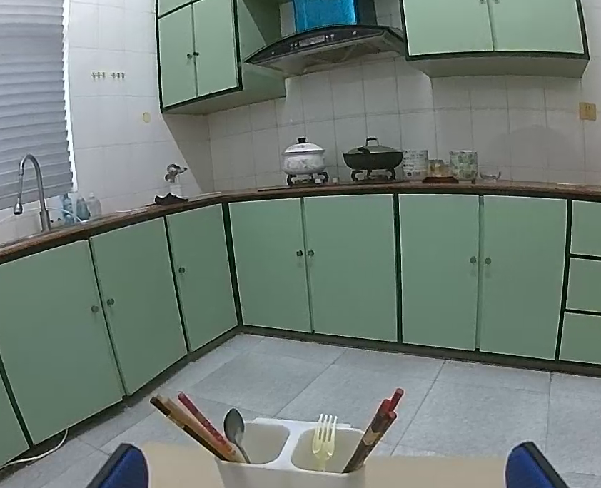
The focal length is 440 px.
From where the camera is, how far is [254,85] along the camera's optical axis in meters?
2.338

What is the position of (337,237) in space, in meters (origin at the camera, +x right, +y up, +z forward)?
(0.168, 0.032, 2.023)

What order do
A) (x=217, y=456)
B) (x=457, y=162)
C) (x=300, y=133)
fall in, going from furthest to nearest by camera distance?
1. (x=300, y=133)
2. (x=457, y=162)
3. (x=217, y=456)

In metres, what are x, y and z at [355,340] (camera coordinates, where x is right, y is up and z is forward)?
(0.265, -0.468, 2.085)

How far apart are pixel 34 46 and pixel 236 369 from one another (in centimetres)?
199.1

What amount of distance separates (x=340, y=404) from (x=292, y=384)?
10.94 inches

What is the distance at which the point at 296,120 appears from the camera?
2.606 meters

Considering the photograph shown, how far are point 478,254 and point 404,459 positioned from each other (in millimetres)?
1344

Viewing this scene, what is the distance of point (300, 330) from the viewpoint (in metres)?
2.241

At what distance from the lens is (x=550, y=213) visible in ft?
4.935

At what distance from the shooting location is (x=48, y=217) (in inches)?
72.59

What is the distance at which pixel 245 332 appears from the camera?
7.988 feet

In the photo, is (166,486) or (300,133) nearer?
(166,486)

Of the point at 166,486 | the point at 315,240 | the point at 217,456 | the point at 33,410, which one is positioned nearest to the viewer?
the point at 217,456

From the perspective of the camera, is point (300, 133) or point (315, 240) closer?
point (315, 240)

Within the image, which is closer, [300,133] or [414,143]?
[414,143]

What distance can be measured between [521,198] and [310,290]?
1095 mm

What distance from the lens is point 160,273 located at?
1915mm

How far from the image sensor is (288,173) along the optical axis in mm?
2316

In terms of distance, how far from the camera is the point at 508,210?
1.593 metres

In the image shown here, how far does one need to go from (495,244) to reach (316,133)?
1.310 m

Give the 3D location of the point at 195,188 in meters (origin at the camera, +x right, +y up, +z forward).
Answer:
(-0.694, 0.381, 2.850)

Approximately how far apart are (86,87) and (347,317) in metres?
1.881
